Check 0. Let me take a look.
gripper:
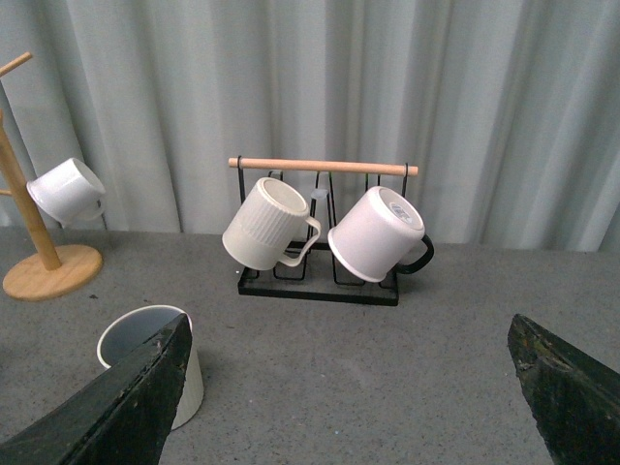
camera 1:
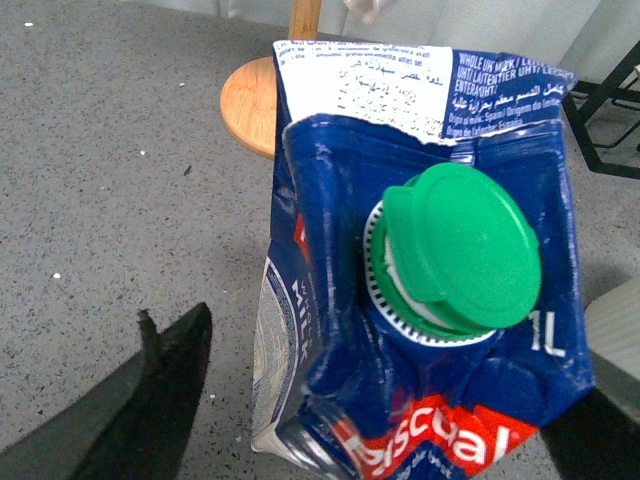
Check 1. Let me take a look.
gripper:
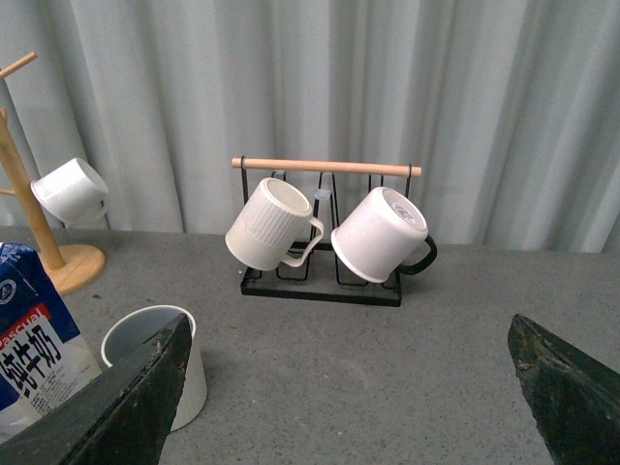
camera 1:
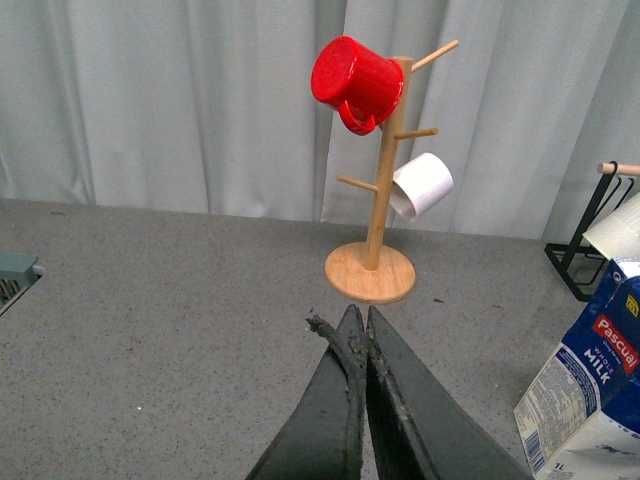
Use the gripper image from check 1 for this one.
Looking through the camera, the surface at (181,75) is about 57.3 cm away.
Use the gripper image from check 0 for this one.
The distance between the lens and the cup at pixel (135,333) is 38.0 cm.
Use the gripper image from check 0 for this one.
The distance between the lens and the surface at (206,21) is 51.7 cm.
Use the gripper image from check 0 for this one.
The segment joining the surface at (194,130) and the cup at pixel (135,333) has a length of 35.4 cm.
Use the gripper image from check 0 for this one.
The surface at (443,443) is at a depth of 36.3 cm.
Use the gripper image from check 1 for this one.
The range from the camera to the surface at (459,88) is 58.1 cm.
